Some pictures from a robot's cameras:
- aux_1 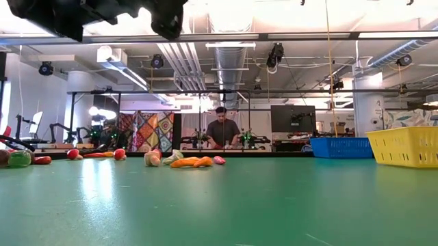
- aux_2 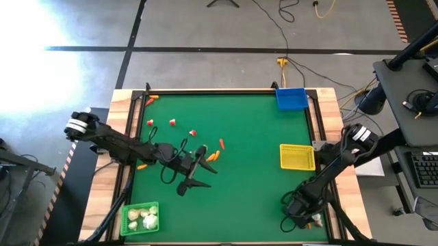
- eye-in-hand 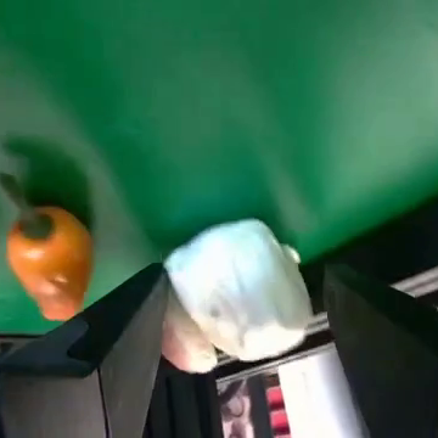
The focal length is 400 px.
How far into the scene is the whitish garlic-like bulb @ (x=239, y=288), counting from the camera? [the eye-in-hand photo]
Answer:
9.3 cm
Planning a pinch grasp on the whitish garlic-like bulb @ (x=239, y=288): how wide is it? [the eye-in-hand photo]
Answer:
3.0 cm
